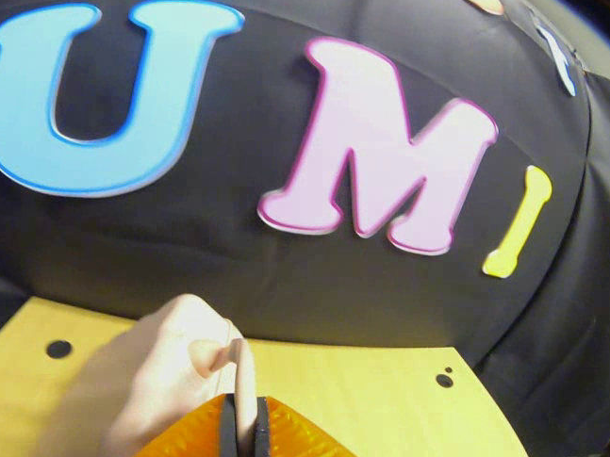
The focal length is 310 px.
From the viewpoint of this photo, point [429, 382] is 63.3 cm away.
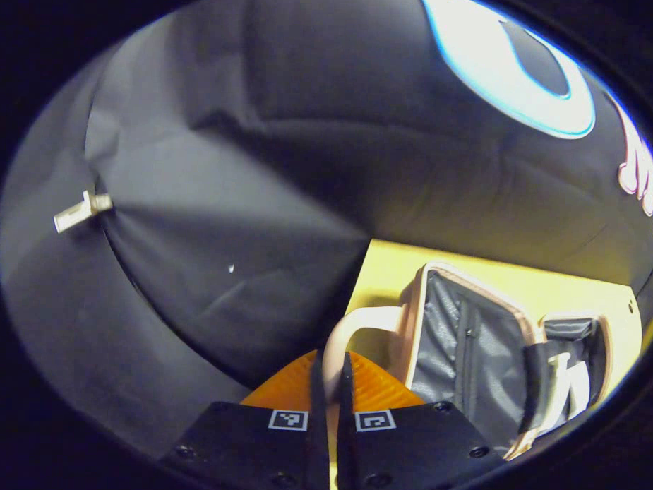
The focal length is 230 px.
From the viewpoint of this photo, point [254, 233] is 40.3 cm away.
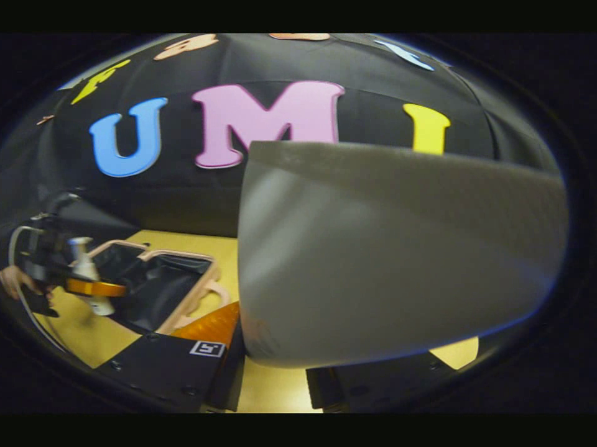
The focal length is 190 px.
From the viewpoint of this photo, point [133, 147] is 33.6 cm away.
